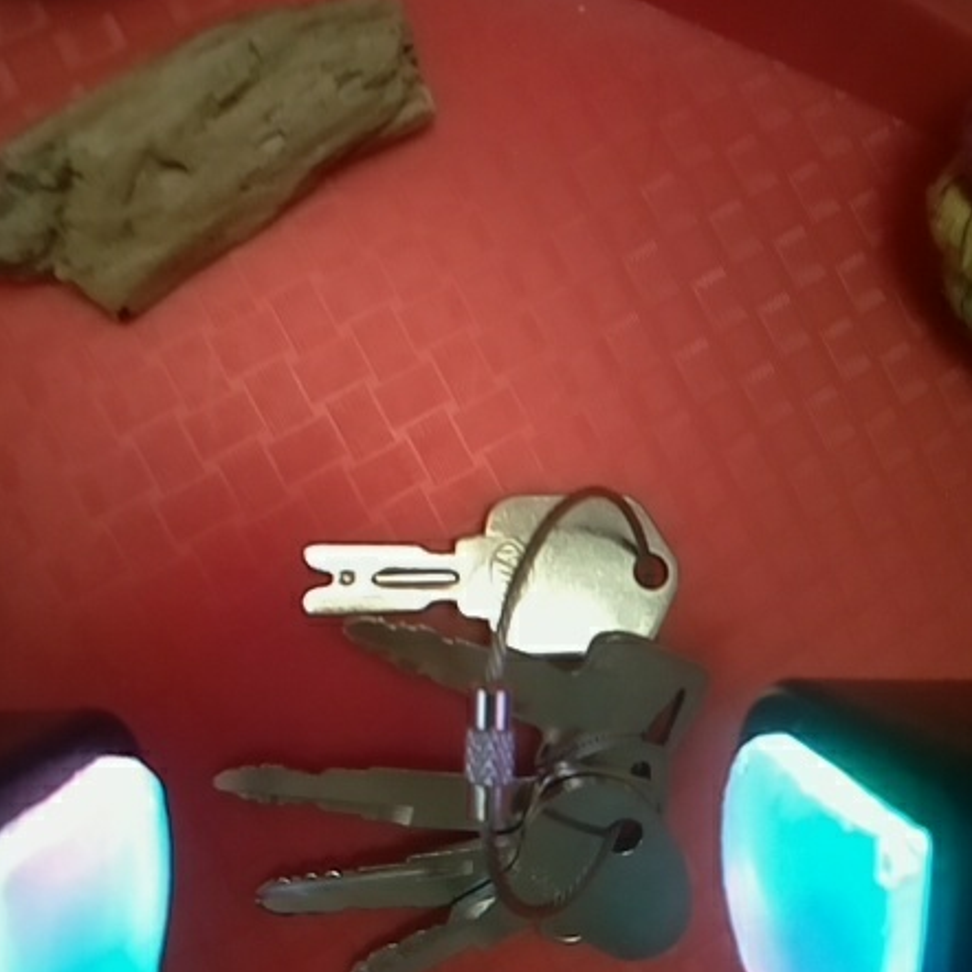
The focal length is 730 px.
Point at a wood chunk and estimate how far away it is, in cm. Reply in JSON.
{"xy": [133, 188], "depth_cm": 8.4}
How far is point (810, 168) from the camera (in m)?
0.110
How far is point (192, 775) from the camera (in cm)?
9.6
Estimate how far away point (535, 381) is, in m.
0.104
